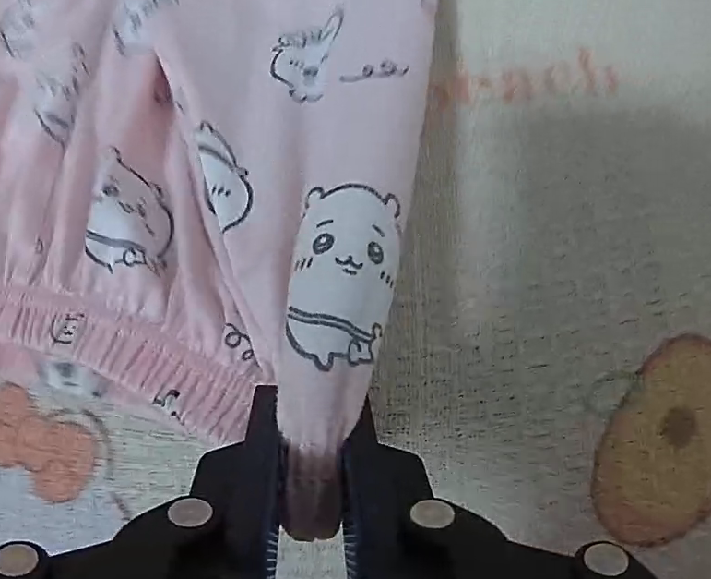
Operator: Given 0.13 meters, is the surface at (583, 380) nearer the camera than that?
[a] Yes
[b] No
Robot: b
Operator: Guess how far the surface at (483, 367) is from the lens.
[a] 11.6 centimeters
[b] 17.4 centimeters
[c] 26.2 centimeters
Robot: b
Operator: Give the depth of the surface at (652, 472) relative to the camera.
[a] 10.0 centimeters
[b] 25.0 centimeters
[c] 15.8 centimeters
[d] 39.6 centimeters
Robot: c
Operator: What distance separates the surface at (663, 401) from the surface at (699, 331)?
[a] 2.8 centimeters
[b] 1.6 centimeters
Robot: a
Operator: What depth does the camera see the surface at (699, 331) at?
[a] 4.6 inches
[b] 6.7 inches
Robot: b
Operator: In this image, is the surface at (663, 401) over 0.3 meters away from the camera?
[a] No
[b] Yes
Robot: a
